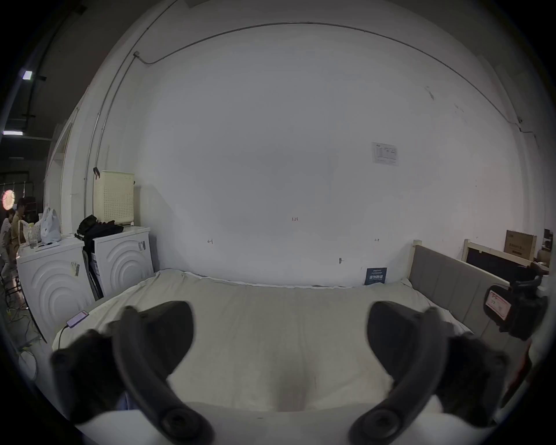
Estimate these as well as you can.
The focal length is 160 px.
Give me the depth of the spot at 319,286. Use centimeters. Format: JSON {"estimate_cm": 111.8}
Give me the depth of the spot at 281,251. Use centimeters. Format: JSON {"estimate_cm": 114.4}
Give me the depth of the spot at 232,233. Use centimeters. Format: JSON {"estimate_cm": 117.4}
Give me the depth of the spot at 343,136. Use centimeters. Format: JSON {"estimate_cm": 101.6}
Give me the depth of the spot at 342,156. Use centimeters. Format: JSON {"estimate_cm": 103.4}
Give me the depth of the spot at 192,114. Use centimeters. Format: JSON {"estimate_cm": 109.9}
